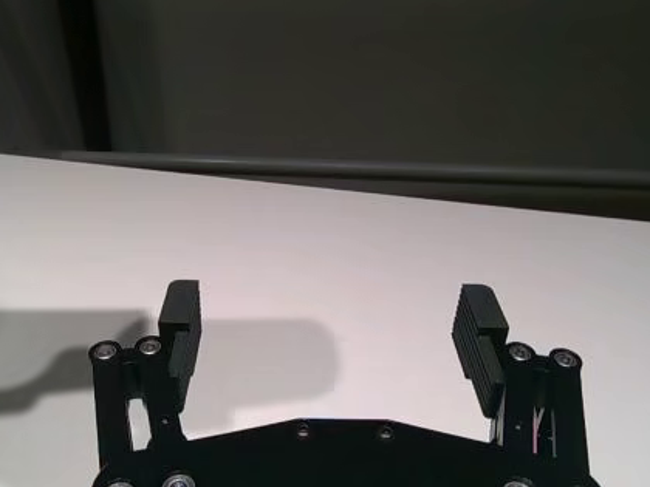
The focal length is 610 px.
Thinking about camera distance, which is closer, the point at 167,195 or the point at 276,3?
the point at 167,195

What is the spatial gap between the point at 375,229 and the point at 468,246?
0.204 ft

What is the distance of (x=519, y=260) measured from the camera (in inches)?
15.53

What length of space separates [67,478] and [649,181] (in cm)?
73.6

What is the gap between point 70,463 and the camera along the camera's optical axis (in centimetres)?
25.3

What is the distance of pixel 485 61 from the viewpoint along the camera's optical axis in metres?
0.871

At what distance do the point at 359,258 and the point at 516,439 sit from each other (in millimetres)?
262

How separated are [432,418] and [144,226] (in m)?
0.236

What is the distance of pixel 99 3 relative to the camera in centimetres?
87.7

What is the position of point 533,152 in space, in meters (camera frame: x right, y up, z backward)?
(0.316, 0.140, -0.943)

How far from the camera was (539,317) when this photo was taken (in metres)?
0.348

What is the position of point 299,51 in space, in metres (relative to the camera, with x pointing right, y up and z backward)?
(-0.038, 0.280, -0.879)

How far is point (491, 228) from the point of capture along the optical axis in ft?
1.398

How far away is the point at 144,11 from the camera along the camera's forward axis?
0.863 metres

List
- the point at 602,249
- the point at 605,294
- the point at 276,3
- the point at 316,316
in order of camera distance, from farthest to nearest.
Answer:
the point at 276,3
the point at 602,249
the point at 605,294
the point at 316,316

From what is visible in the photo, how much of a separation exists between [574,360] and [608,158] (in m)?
0.889

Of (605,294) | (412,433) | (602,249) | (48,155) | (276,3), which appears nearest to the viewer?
(412,433)

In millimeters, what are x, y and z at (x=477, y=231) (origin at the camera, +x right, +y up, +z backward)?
(103, 9, -422)

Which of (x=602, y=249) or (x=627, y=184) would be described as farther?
(x=627, y=184)

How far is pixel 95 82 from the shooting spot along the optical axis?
95.6 centimetres

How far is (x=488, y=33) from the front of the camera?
84.9 cm

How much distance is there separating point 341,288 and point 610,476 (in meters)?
0.165

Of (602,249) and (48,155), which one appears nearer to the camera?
(602,249)
